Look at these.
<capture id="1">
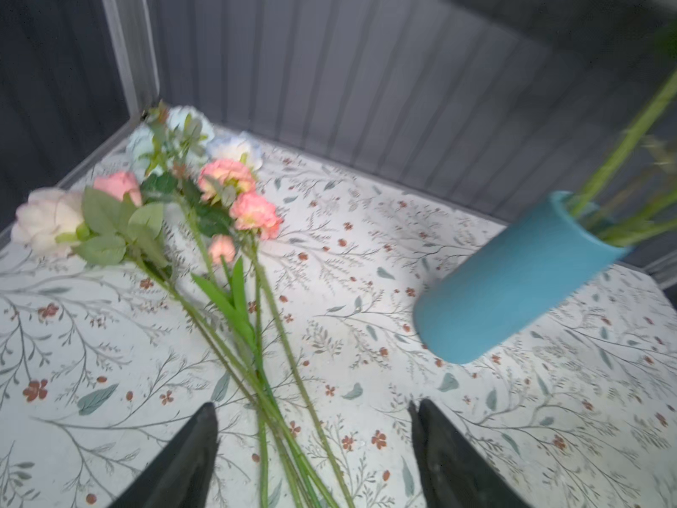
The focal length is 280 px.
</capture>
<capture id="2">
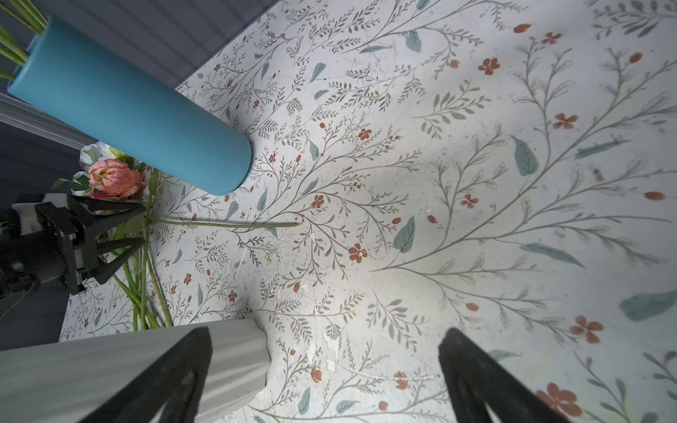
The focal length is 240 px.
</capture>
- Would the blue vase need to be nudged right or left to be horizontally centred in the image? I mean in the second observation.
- right
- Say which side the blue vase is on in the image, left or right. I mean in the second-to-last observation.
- right
